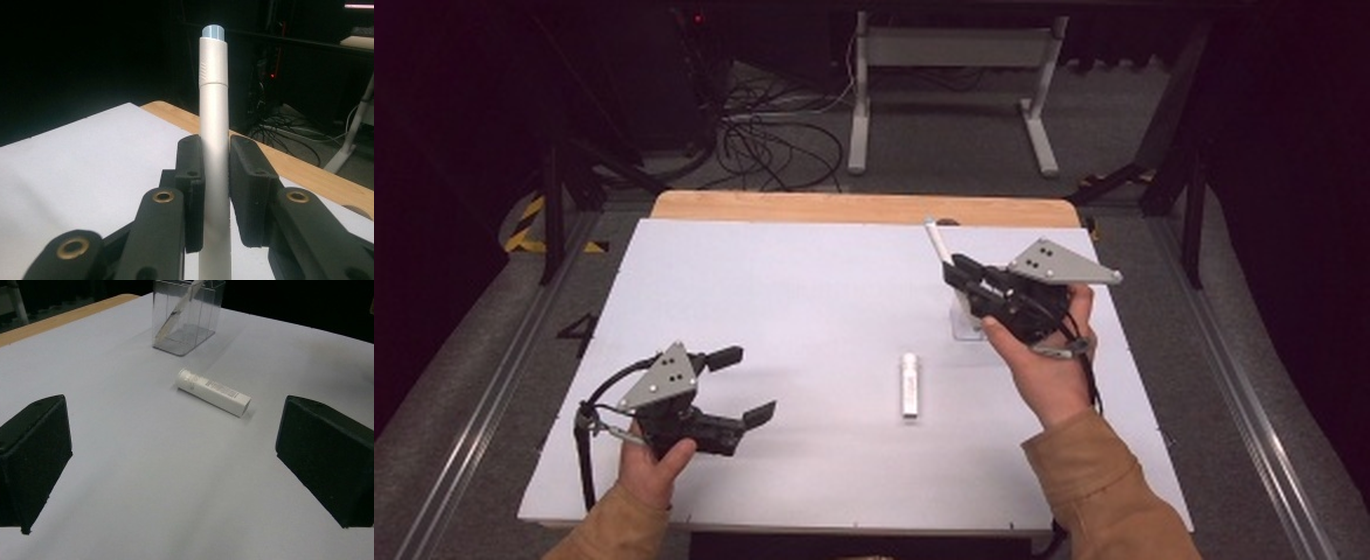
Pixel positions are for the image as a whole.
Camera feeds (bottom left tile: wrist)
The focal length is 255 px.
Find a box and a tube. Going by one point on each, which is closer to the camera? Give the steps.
Box: at (188, 315), depth ≈ 36.3 cm
Tube: at (213, 389), depth ≈ 29.3 cm
Depths: 29.3 < 36.3
Closer to the camera: tube
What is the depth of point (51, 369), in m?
0.357
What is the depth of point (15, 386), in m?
0.322
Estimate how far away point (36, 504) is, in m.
0.077
